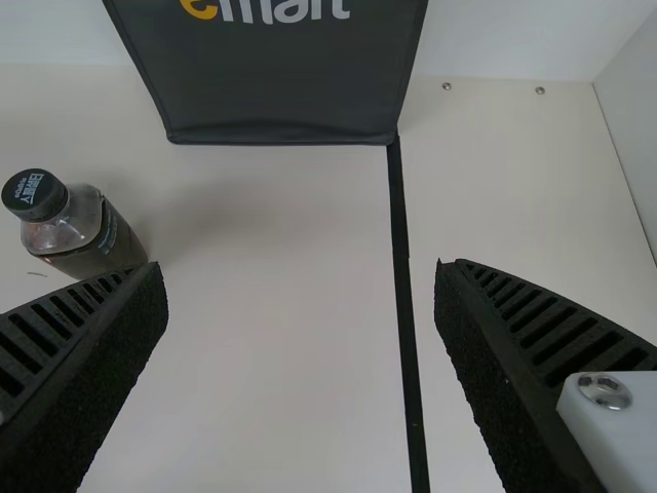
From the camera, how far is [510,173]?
0.527 m

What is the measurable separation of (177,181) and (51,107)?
21.9cm

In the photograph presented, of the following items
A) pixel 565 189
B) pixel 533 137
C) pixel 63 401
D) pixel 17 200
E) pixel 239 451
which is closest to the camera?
pixel 63 401

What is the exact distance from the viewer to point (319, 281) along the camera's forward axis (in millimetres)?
453

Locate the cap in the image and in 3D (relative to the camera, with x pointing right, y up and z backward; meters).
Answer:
(34, 195), at (-0.220, 0.038, -0.298)

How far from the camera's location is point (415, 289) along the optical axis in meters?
0.454

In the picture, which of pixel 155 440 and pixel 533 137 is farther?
pixel 533 137

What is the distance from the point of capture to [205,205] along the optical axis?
48.7 centimetres

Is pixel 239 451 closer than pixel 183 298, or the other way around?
pixel 239 451

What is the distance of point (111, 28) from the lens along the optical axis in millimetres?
521

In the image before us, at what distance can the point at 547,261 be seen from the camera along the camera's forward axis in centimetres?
47.7

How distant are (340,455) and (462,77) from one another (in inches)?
20.94

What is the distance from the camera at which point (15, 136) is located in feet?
1.700

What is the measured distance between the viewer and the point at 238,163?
0.514 metres

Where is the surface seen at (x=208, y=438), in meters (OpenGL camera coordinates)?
(-0.115, -0.183, -0.383)

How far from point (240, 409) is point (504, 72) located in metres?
0.574

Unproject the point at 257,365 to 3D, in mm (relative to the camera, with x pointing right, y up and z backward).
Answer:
(-74, -122, -413)

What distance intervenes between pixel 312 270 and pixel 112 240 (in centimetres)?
20.4
